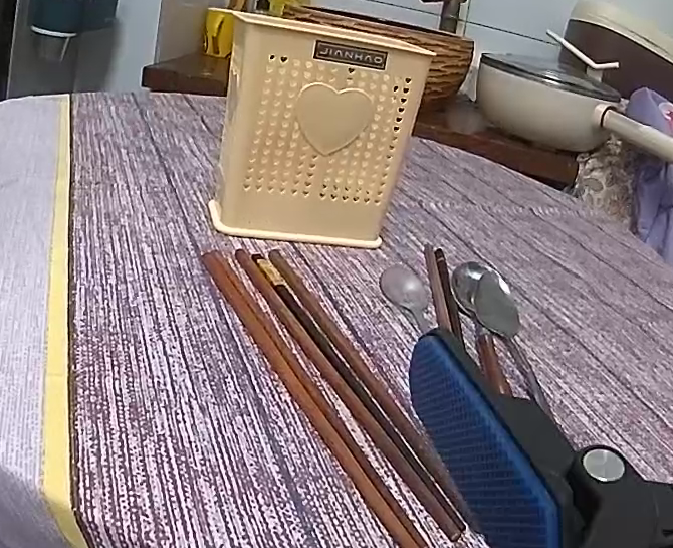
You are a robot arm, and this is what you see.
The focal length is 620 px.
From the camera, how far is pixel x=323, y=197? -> I'd say 447 mm.
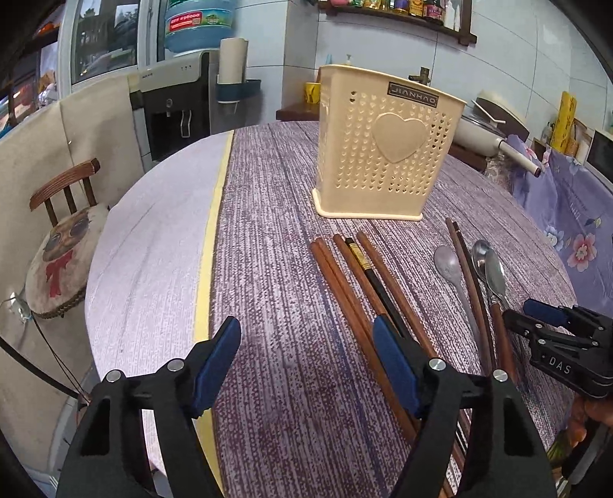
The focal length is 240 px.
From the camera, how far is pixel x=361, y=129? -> I'd say 177 mm.
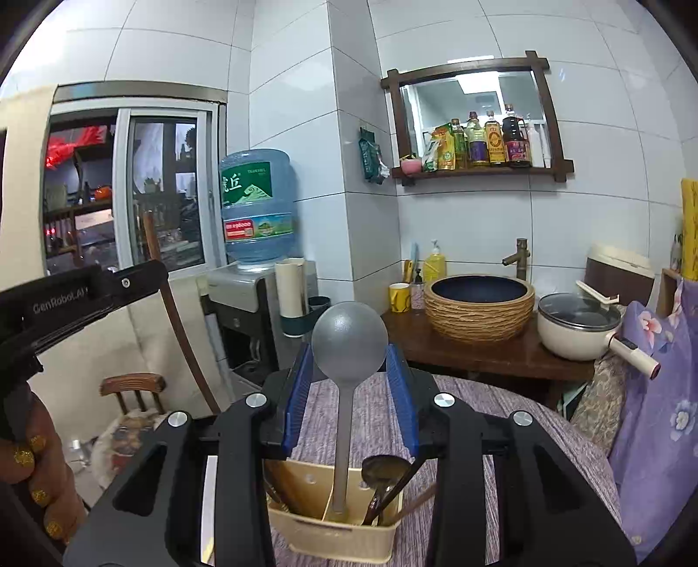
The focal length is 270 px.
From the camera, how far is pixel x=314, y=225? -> I'd say 935 mm.
